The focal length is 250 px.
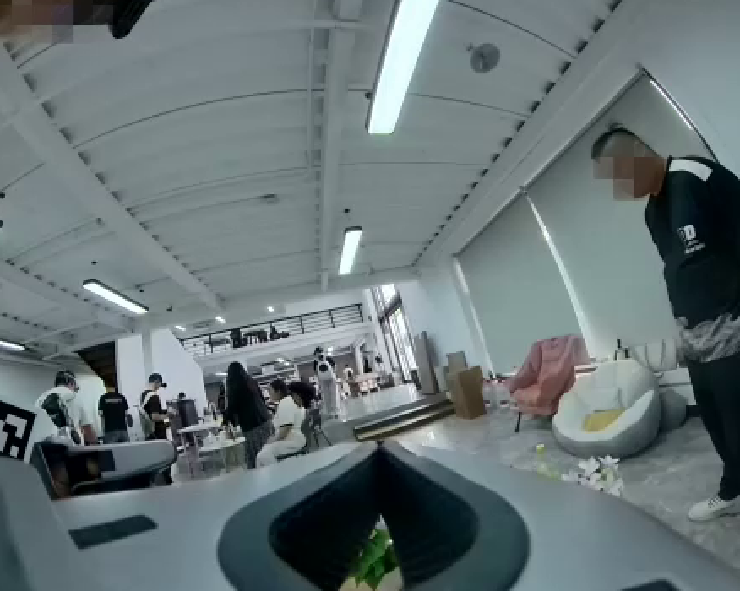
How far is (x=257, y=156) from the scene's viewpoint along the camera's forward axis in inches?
72.70

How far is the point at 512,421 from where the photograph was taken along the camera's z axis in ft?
8.508

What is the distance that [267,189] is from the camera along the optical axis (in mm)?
2227

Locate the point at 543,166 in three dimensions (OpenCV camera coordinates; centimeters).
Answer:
(179.8, -139.1, 222.1)

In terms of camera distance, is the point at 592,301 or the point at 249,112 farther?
the point at 592,301

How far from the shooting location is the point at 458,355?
13.521 feet

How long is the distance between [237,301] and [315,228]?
2.218 metres

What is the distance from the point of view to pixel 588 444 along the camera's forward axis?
4.081ft

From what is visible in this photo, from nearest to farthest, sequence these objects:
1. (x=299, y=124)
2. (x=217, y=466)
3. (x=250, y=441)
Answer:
(x=299, y=124)
(x=250, y=441)
(x=217, y=466)

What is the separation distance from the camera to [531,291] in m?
2.749

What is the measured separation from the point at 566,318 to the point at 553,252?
73.0 cm

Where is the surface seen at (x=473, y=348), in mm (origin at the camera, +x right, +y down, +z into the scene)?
(1628, 824, 3742)

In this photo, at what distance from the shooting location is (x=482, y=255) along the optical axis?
138.67 inches

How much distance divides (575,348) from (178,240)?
4326 millimetres

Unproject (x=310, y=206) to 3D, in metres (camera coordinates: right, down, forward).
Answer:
(-0.643, -0.956, 2.646)

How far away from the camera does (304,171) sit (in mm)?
2154

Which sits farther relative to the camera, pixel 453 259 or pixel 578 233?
pixel 453 259

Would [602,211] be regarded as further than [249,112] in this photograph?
Yes

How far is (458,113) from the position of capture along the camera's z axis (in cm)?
188.0

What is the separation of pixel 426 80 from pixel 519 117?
1109 millimetres

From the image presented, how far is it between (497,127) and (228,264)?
3542mm

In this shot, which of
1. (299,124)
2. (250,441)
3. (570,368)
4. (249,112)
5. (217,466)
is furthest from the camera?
(217,466)

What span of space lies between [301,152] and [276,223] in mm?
1007
